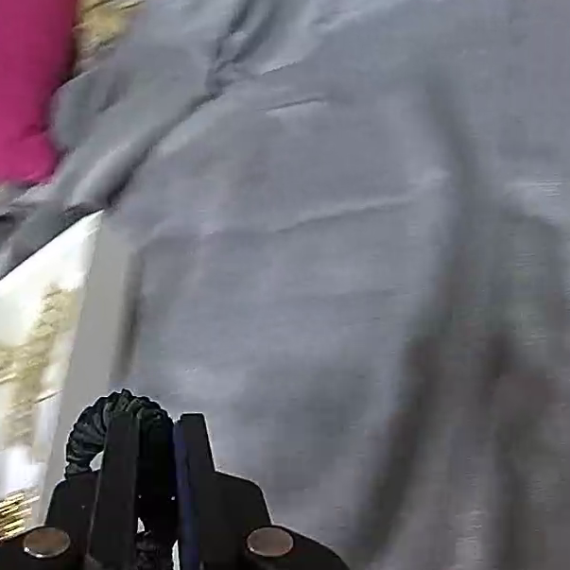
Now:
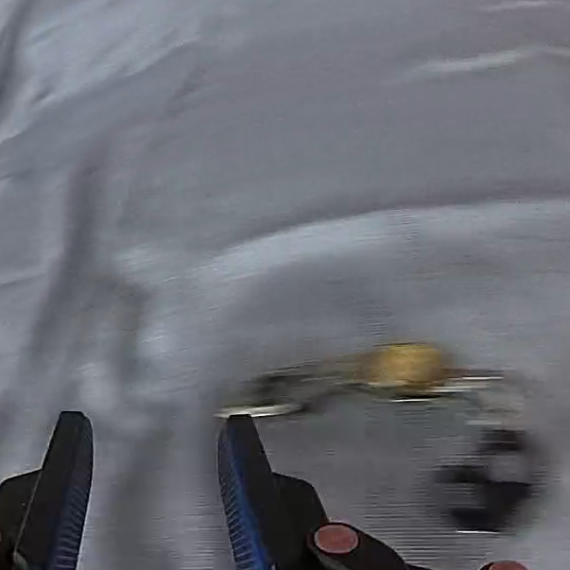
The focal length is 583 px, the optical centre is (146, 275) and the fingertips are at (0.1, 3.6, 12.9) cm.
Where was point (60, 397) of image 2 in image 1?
[492, 345]
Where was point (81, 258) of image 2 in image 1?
[472, 184]
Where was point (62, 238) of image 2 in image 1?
[442, 160]
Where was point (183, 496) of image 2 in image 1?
out of view
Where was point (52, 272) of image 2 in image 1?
[440, 197]
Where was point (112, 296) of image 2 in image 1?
[520, 229]
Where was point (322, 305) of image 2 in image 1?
out of view
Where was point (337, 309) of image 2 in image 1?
out of view
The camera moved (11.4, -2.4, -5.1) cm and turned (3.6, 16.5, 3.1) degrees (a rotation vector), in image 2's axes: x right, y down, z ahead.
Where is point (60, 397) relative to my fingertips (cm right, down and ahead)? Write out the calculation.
In image 1: (492, 345)
Lens distortion: too large to triangulate
Depth by eye ≈ 27.4 cm
Right of the camera ≈ -4.1 cm
Down from the camera ≈ 5.9 cm
Offset = (right, down, depth) - fingertips = (-4.1, 5.9, 27.4) - (0.1, 3.6, 12.9) = (-4.2, 2.3, 14.5) cm
Between the fingers? no
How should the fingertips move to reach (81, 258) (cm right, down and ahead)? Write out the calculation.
In image 1: (472, 184)
Lens distortion: too large to triangulate
Depth by eye ≈ 33.8 cm
Right of the camera = (x - centre x) × depth / focal length = (81 - 146) × 33.8 / 583 = -3.8 cm
Down from the camera = (y - centre y) × depth / focal length = (258 - 275) × 33.8 / 583 = -1.0 cm
Offset = (right, down, depth) - fingertips = (-3.8, -1.0, 33.8) - (0.1, 3.6, 12.9) = (-3.9, -4.6, 20.9) cm
Between the fingers? no
